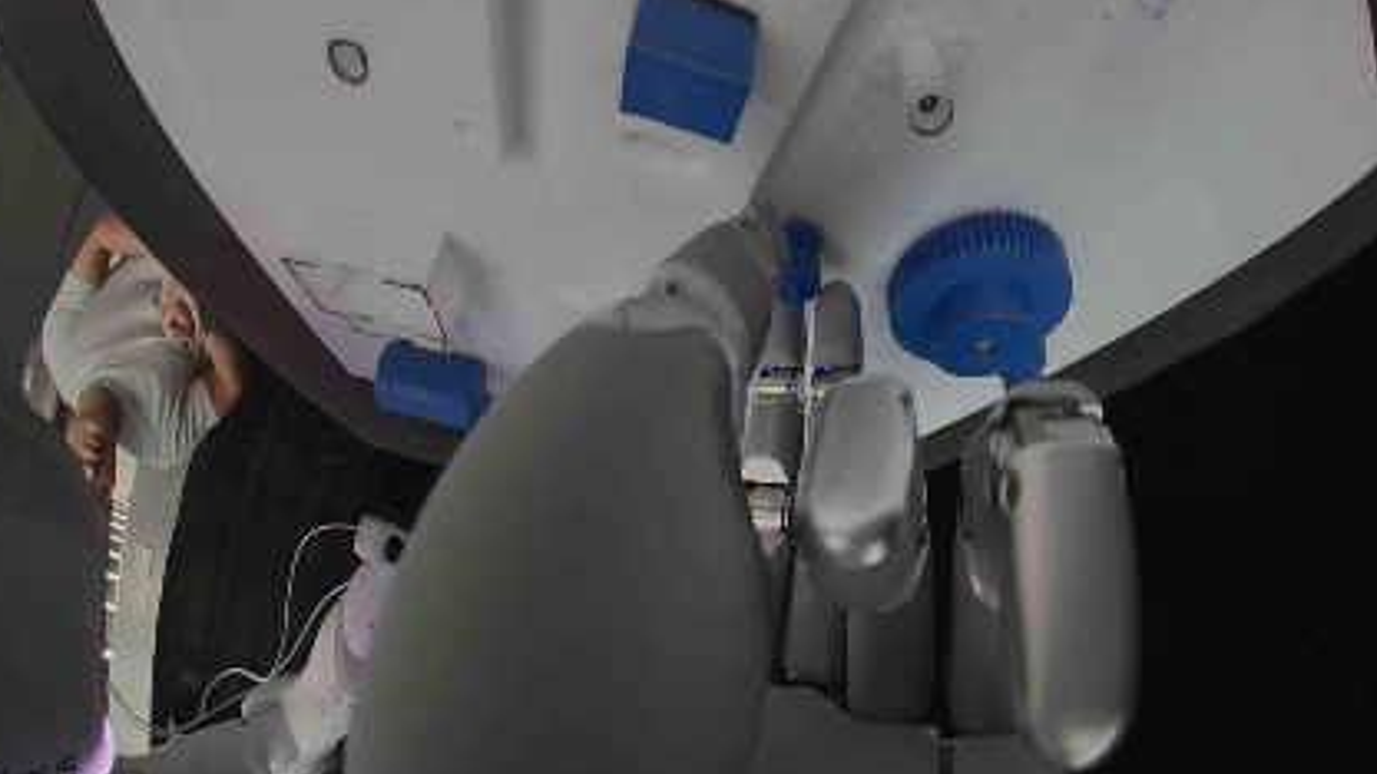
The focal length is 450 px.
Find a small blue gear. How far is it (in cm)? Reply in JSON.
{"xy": [981, 292], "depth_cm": 11.3}
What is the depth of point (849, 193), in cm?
11.2
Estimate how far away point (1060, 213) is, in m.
0.098
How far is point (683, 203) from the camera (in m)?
0.116
